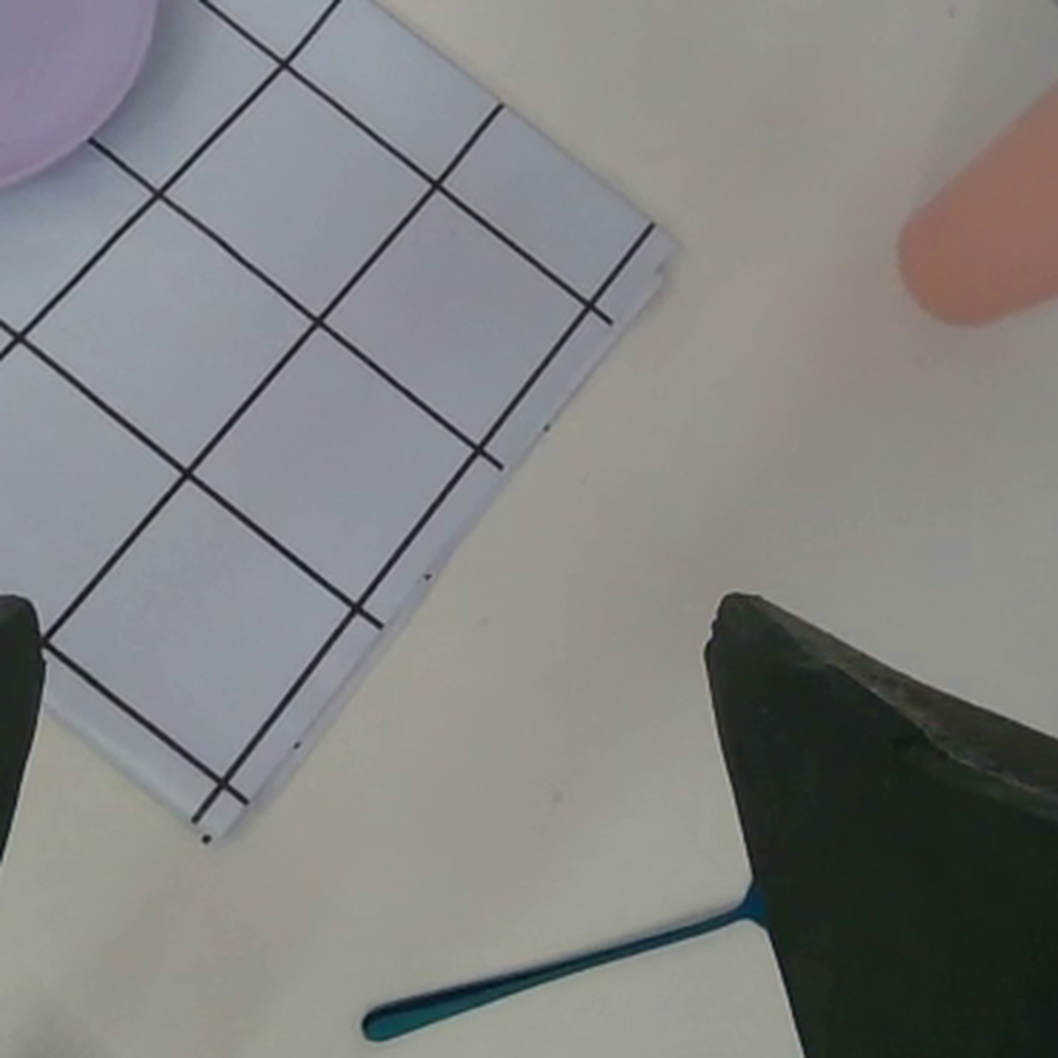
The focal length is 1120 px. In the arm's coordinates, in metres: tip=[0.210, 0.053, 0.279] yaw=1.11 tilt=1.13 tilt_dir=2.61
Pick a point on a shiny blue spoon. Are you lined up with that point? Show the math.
Shiny blue spoon: pixel (398, 1019)
Spot straight below the gripper: (264, 702)
Offset right in the image ≈ 0.050 m
Offset up in the image ≈ -0.112 m
Image right, in the arm's axes = (cos(yaw), sin(yaw)) = (cos(1.11), sin(1.11)) = (0.445, 0.896)
Image up, in the arm's axes = (-sin(yaw), cos(yaw)) = (-0.896, 0.445)
Move = offset right · image right + offset up · image up = 0.050 · (0.445, 0.896) + (-0.112) · (-0.896, 0.445) = (0.123, -0.005) m
New position = tip + move = (0.210, 0.053) + (0.123, -0.005) = (0.333, 0.048) m
Distance to move = √(0.123² + (-0.005)²) = 0.123 m
Lined up (within 0.02 m)? 0.123 ≥ 0.02, so no
